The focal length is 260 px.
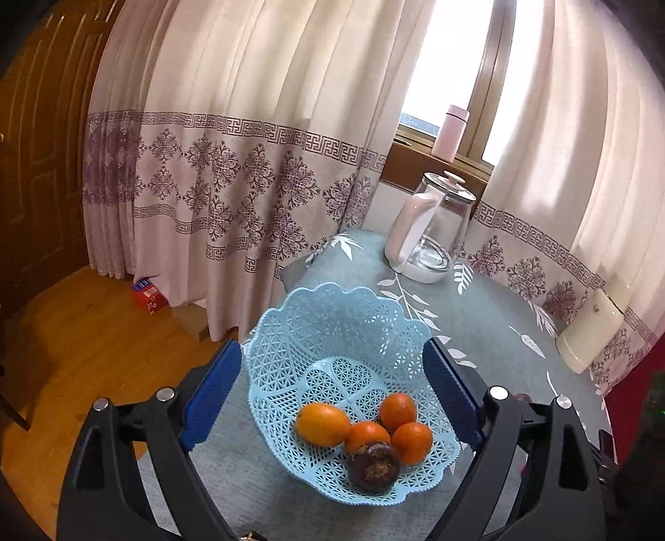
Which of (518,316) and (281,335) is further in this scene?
(518,316)

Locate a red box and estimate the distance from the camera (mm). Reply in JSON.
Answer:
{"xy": [149, 296], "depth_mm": 1001}

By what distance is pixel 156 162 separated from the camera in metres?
0.79

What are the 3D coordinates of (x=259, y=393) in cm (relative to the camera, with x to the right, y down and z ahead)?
(-5.2, 8.9, 16.8)

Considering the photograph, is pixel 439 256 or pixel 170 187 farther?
pixel 170 187

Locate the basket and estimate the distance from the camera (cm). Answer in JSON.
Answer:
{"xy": [333, 325], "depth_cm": 27.1}

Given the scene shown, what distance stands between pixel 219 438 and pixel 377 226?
2.147 ft

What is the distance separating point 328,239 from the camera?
2.281ft

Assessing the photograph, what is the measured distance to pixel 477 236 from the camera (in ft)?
1.85

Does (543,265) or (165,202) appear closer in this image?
(543,265)

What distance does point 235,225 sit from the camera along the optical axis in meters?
0.76

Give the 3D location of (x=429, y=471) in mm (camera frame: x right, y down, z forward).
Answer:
(83, 167, 155)

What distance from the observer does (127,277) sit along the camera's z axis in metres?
1.13

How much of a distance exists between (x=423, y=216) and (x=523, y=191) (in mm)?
366

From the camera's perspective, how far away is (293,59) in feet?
1.55

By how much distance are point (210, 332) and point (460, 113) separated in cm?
118.3

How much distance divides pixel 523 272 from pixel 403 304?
0.48 meters

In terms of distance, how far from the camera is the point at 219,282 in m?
0.84

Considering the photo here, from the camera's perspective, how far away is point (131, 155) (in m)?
0.81
